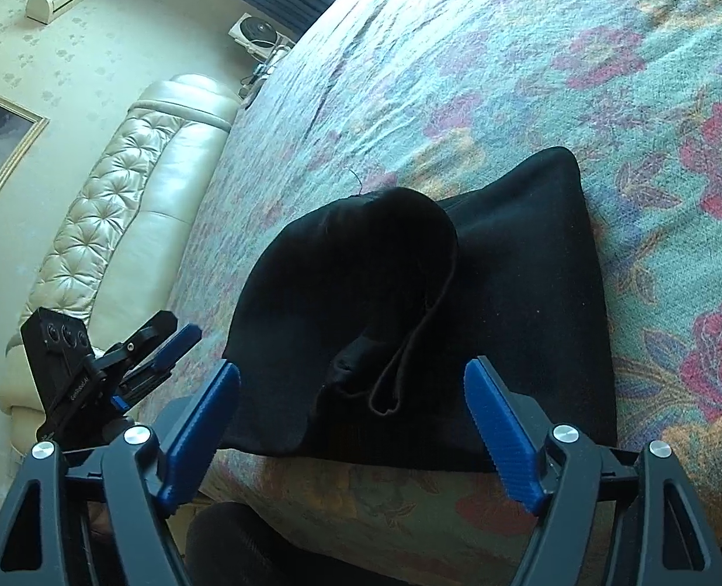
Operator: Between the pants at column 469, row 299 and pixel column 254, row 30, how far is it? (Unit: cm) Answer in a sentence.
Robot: Measured in 3D, the distance from pixel column 254, row 30 to the pants at column 469, row 299 is 304.4 cm.
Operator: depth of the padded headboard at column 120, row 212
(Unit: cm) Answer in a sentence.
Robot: Measured from the camera, the padded headboard at column 120, row 212 is 128.8 cm away.
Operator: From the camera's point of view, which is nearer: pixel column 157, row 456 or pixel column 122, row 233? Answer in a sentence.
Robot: Of pixel column 157, row 456 and pixel column 122, row 233, the one in front from the camera's view is pixel column 157, row 456.
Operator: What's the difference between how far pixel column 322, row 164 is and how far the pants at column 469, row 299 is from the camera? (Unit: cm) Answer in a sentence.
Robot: Pixel column 322, row 164 is more remote from the camera than the pants at column 469, row 299 by 33.1 cm.
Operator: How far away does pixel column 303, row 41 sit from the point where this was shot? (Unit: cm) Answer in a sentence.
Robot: The camera is separated from pixel column 303, row 41 by 132.5 cm.
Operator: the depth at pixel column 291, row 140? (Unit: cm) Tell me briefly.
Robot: The depth of pixel column 291, row 140 is 73.5 cm.
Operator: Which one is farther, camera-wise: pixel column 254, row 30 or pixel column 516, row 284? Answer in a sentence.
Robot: Of pixel column 254, row 30 and pixel column 516, row 284, the camera is farther from pixel column 254, row 30.
